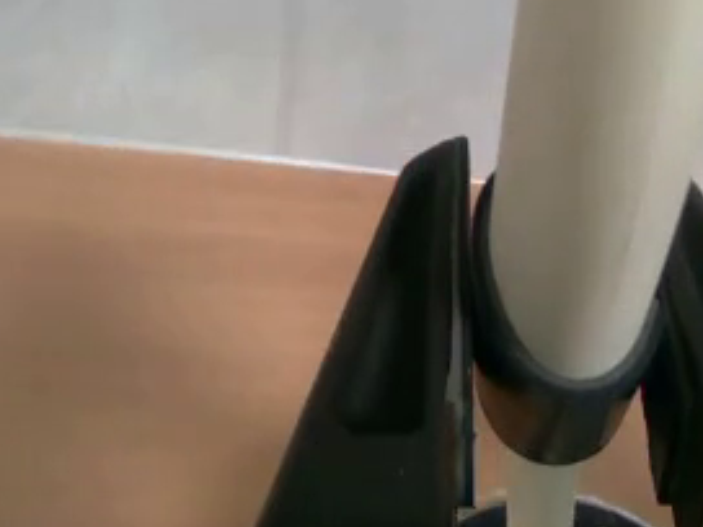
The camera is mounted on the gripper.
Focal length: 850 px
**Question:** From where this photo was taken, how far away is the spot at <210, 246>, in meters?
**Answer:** Its depth is about 0.658 meters.

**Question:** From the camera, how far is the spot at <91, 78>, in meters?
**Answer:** Looks like 0.721 meters.

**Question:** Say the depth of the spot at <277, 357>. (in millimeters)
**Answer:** Approximately 595 millimeters.

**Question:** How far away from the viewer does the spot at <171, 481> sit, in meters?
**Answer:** It's roughly 0.524 meters from the lens.

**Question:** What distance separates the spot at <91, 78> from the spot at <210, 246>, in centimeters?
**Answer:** Roughly 18.7 centimeters in a straight line.

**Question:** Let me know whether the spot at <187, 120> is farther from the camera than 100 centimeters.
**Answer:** no

